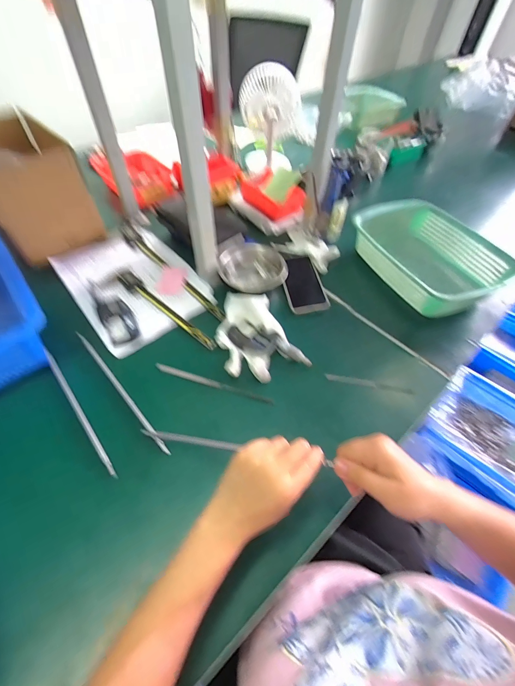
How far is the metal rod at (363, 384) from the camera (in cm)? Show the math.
Opposite edges: (324, 375), (412, 391)
True size ~ 14.4 cm
Size in the image = sqrt((412 - 324)**2 + (391 - 375)**2) = 89 px
Focal length ~ 310 px
Distance from the camera = focal length * true size / size in the image = 310 * 14.4 / 89 = 50.2 cm
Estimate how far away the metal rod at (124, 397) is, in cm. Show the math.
Opposite edges: (76, 332), (168, 455)
True size ~ 24.0 cm
Size in the image = sqrt((168 - 76)**2 + (455 - 332)**2) = 154 px
Distance from the camera = focal length * true size / size in the image = 310 * 24.0 / 154 = 48.3 cm
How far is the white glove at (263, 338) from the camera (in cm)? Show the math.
Opposite edges: (224, 365), (312, 365)
True size ~ 15.4 cm
Size in the image = 312 - 224 = 88 px
Distance from the camera = focal length * true size / size in the image = 310 * 15.4 / 88 = 54.2 cm
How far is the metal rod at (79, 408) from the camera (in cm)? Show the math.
Opposite edges: (44, 348), (115, 478)
True size ~ 22.3 cm
Size in the image = sqrt((115 - 44)**2 + (478 - 348)**2) = 148 px
Distance from the camera = focal length * true size / size in the image = 310 * 22.3 / 148 = 46.7 cm
